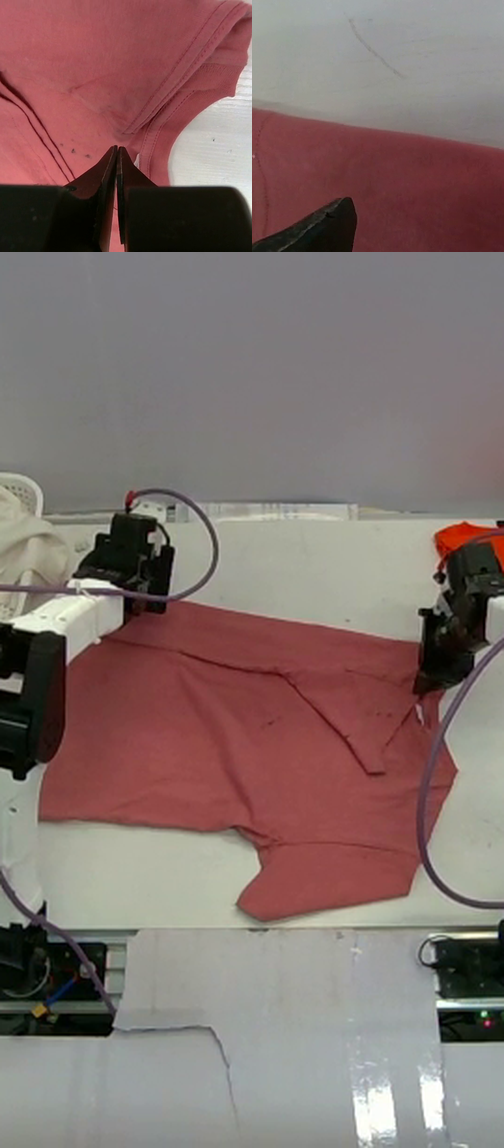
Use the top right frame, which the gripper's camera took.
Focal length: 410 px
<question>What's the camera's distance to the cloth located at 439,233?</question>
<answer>That's 7.0 in.</answer>
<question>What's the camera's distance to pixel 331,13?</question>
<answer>That's 8.2 in.</answer>
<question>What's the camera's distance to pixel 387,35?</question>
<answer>That's 7.7 in.</answer>
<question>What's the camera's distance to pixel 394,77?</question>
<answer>That's 7.6 in.</answer>
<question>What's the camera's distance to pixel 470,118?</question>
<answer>That's 6.9 in.</answer>
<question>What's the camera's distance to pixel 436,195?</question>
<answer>That's 7.1 in.</answer>
